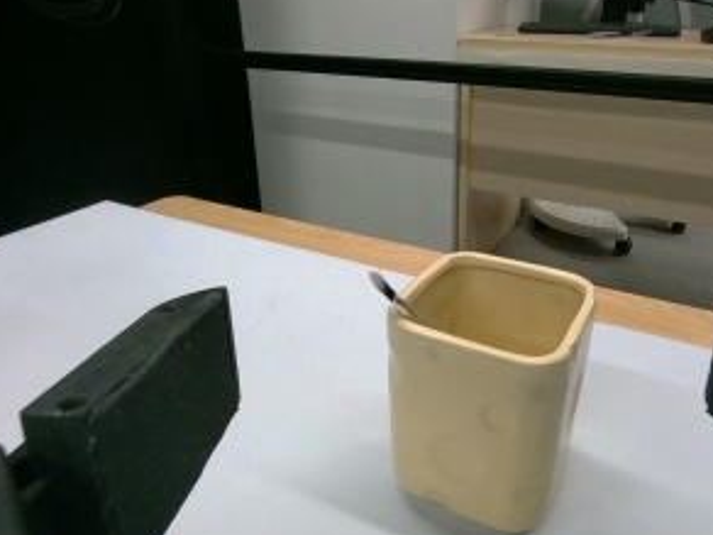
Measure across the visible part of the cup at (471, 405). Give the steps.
Real span ≈ 12.3 cm
Endpoints: (449, 506), (504, 260)
Span in pixels = sqrt((504 - 449)^2 + (506 - 260)^2) = 252 px
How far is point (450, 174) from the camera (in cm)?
158.5
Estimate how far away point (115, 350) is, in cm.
7.0
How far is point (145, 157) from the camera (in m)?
1.552
